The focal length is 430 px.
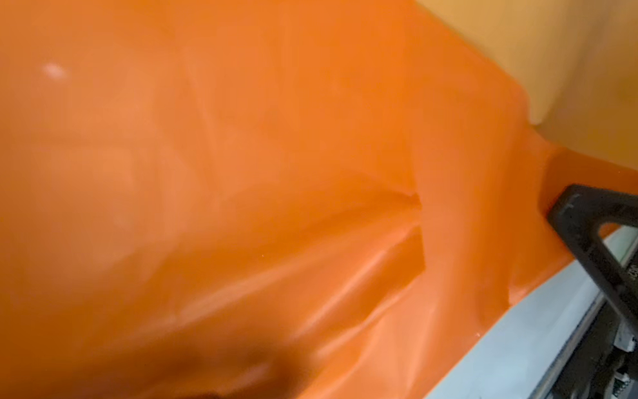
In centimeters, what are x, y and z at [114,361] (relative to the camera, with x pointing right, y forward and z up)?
(-3.6, 7.3, -2.6)

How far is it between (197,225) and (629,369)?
1.153 ft

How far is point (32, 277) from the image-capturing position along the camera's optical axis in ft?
0.196

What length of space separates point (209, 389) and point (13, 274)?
4.6cm

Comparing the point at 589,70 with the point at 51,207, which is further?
the point at 589,70

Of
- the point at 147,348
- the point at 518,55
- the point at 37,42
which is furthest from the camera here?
the point at 518,55

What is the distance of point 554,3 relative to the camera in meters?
0.144

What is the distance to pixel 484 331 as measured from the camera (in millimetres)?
177

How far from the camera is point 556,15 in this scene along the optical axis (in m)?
0.147

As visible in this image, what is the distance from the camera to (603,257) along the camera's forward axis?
6.13 inches

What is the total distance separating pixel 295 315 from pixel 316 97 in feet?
0.155

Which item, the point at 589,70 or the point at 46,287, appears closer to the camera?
the point at 46,287

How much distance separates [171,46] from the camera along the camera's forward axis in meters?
0.059

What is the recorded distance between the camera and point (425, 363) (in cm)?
15.1

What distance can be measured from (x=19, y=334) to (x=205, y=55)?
48 millimetres

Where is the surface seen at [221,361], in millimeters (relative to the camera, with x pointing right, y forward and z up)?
(-21, 89, -31)

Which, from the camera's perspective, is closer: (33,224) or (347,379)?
(33,224)

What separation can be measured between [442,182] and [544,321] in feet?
0.513

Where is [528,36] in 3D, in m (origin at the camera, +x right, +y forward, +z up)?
(0.063, 0.137, 0.047)

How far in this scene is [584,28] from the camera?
0.543 feet

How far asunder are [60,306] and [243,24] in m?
0.050

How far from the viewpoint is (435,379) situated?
16.0 cm

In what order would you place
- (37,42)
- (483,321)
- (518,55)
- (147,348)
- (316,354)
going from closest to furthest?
1. (37,42)
2. (147,348)
3. (316,354)
4. (518,55)
5. (483,321)
